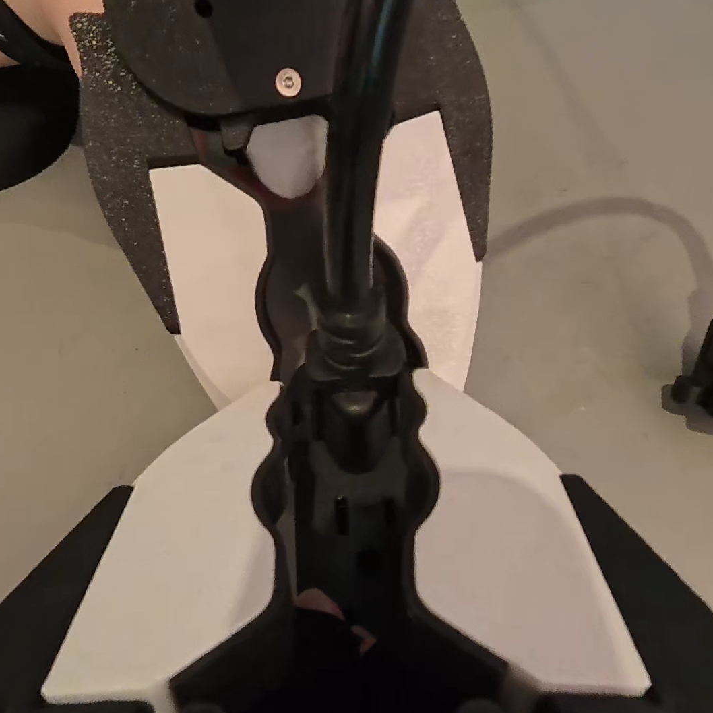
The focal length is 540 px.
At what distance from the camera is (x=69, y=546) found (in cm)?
7.9

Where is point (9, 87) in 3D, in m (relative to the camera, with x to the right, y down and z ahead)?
(-0.152, -0.114, 0.253)

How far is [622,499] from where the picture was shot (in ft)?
0.553

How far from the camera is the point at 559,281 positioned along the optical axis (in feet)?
0.710

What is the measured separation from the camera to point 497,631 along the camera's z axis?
2.60 inches

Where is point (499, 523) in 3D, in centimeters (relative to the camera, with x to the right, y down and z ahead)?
(2.3, 2.7, 8.4)

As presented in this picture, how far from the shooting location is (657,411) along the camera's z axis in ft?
0.610

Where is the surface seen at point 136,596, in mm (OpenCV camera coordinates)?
(-30, 34, 70)

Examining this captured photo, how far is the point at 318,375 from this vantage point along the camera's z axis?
0.126 meters

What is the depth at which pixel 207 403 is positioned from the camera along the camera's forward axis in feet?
0.610

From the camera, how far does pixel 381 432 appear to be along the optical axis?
5.52 inches

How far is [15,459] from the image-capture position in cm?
17.4
